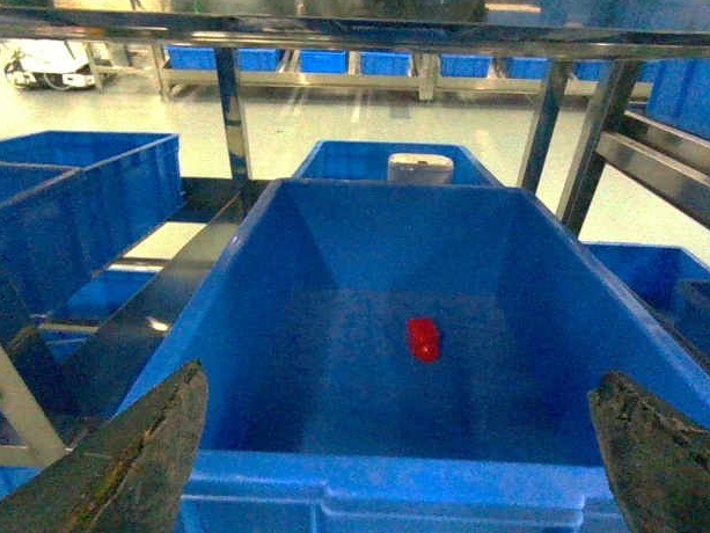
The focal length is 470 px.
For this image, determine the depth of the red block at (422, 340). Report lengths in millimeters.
556 millimetres
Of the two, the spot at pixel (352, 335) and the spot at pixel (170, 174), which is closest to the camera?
the spot at pixel (352, 335)
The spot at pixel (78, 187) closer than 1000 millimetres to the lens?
yes
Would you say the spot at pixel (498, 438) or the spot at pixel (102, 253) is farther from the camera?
the spot at pixel (102, 253)
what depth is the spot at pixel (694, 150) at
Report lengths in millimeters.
731 millimetres
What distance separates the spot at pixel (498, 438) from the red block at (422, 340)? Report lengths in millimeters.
142 millimetres
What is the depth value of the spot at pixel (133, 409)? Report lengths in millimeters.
80 millimetres
